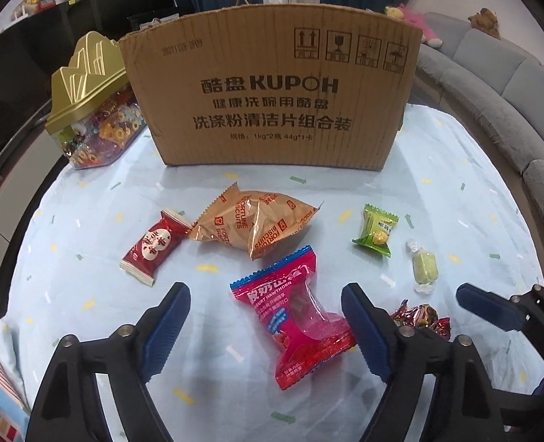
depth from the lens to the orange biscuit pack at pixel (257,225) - 13.2 centimetres
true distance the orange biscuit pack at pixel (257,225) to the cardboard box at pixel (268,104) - 9.7 centimetres
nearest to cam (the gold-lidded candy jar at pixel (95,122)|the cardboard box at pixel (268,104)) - The cardboard box
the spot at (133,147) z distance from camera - 25.9 centimetres
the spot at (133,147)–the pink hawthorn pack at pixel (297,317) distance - 29.5 centimetres
